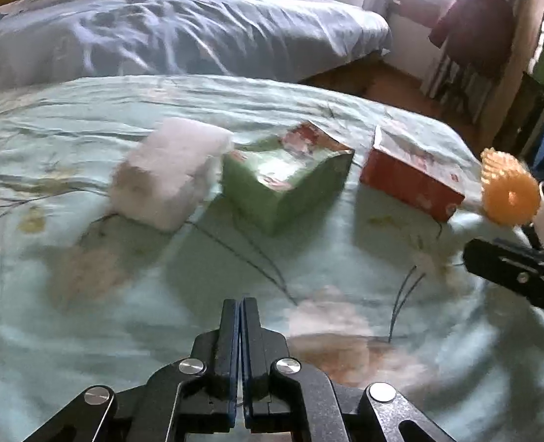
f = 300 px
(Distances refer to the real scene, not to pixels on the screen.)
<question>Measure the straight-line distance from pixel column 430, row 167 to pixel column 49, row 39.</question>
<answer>Roughly 54.4 centimeters</answer>
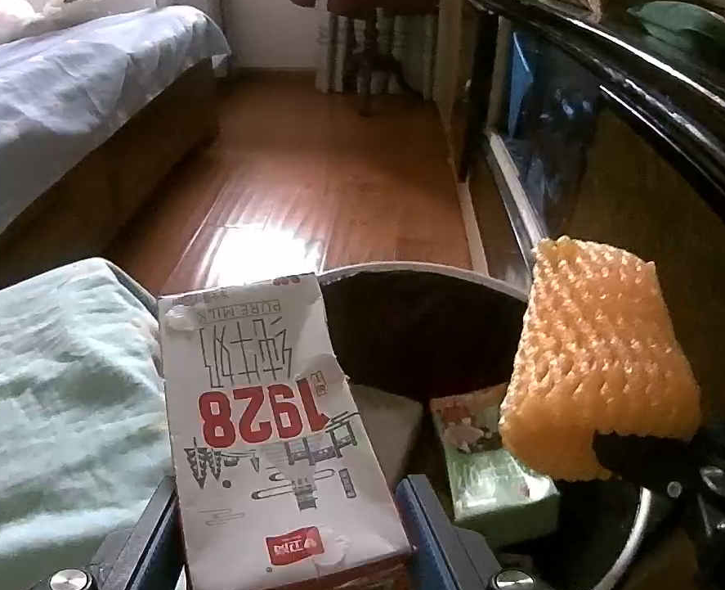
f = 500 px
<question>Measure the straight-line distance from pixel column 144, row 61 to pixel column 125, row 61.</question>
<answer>Roughly 8.0 centimeters</answer>
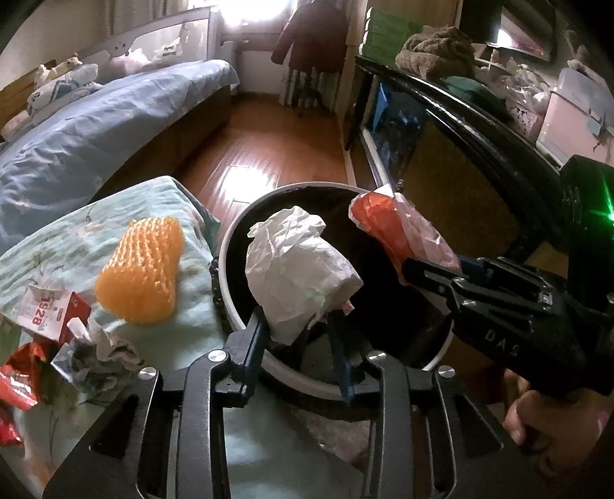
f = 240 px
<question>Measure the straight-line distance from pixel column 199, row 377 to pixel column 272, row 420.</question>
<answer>Roughly 9.8 centimeters</answer>
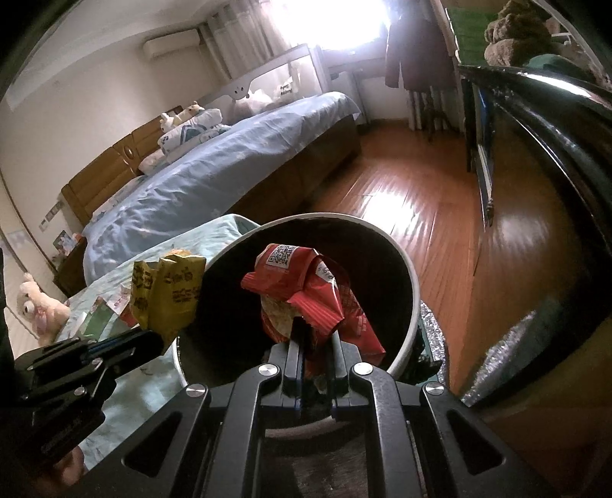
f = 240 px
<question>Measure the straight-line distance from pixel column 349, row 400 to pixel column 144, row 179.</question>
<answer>Roughly 246.0 centimeters</answer>
